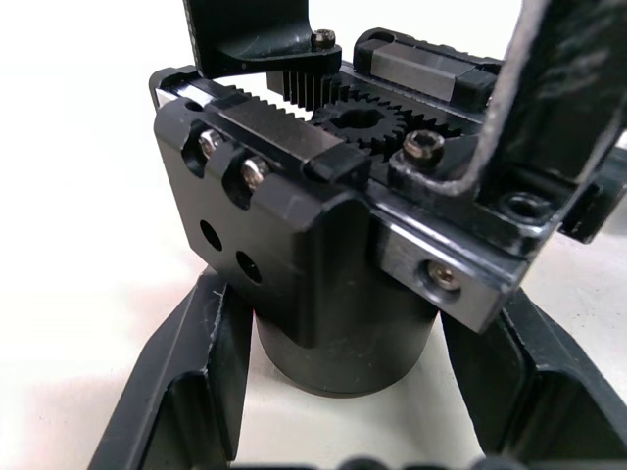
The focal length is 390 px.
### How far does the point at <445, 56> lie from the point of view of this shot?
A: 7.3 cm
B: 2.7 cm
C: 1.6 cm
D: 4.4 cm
A: 7.3 cm

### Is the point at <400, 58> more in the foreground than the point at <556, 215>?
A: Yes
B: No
B: No

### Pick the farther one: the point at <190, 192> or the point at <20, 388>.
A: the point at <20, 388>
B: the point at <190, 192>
A: the point at <20, 388>

